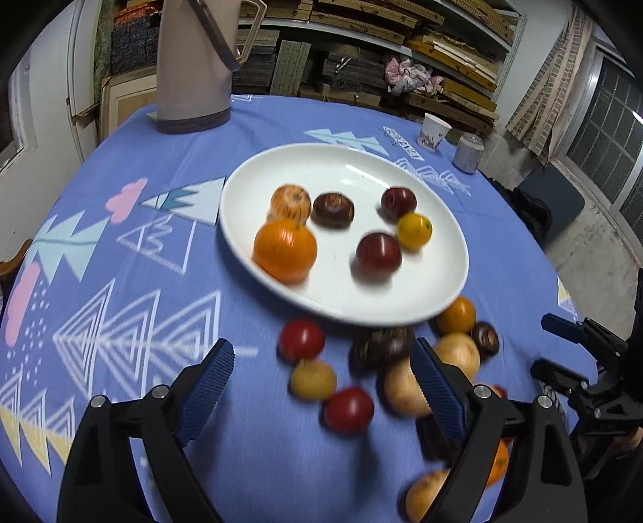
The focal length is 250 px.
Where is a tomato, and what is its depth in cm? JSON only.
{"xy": [302, 338], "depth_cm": 15.1}
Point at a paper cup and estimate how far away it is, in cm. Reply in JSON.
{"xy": [434, 128], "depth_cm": 46.9}
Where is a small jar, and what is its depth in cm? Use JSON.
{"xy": [469, 151], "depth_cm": 44.9}
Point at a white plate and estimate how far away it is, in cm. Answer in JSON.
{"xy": [429, 278], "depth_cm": 23.0}
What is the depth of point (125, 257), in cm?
17.9
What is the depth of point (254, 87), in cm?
104.8
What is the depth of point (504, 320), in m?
0.234
